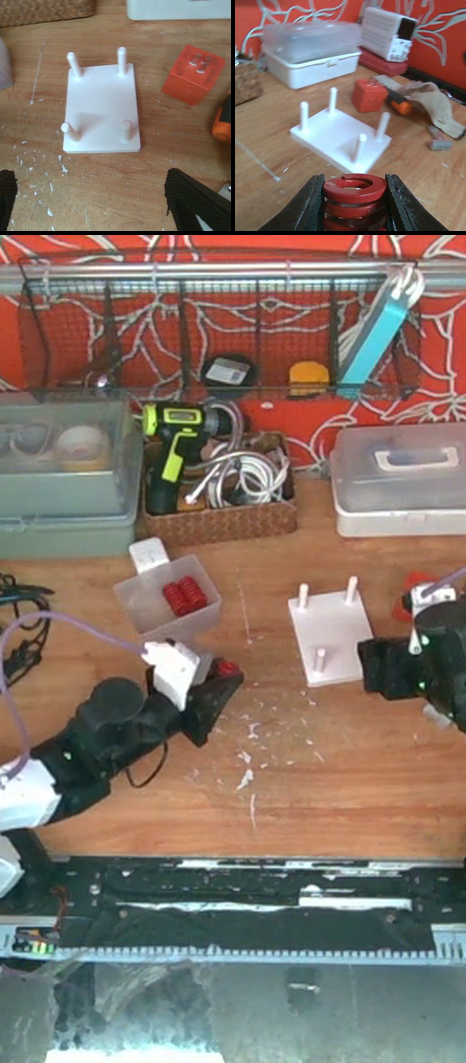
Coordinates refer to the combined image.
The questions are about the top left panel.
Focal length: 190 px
Gripper-to-orange cube at (x=193, y=74) alignment offset, please. No need to be exact.
Answer: About 14 centimeters to the right and 0 centimeters up.
How much more must the gripper move forward for its fingers to be level with the orange cube at (x=193, y=74)? No need to be exact.
Answer: Approx. 19 centimeters.
